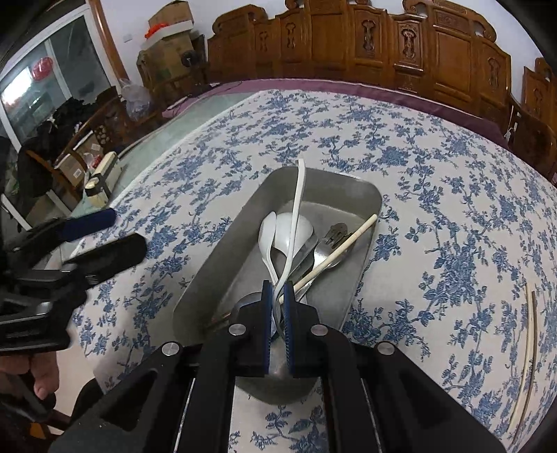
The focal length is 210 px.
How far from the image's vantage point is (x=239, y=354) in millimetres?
70

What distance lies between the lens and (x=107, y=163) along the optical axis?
16.13 inches

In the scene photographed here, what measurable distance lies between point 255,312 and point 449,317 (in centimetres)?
19.2

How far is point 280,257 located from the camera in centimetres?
21.0

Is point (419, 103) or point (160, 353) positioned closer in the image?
point (160, 353)

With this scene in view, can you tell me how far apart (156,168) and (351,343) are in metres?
0.508

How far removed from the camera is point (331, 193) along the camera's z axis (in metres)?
0.234

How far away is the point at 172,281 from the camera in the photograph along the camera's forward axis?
23.5 cm

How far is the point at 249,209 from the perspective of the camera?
0.700ft

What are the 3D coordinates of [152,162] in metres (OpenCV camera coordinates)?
(-0.316, -0.183, 0.453)

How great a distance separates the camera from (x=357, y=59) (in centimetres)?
80.2

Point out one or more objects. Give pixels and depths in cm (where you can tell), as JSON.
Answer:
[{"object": "fork", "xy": [325, 247], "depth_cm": 19.8}, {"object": "small cream box", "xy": [101, 177], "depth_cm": 37.9}, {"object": "long white spoon", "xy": [296, 216]}, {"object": "metal tray", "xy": [219, 254], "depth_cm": 18.9}]

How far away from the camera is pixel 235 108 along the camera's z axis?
0.537 metres

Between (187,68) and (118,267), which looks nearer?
(118,267)

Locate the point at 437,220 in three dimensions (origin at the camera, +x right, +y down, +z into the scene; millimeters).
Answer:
(198, -19, 210)

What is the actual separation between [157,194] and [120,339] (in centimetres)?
26.4

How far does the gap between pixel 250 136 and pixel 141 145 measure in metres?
0.443

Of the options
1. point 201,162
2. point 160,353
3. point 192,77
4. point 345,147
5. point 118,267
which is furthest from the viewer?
point 192,77
